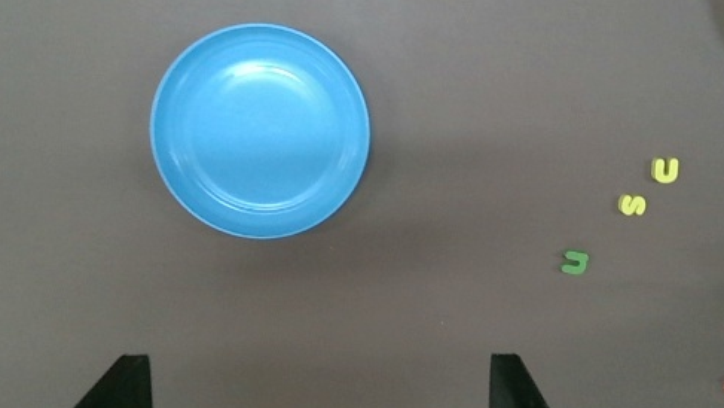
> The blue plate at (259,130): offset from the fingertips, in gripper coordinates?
Left by 8.3 cm, then up by 4.5 cm, then forward by 38.4 cm.
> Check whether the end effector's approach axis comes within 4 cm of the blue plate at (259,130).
Nope.
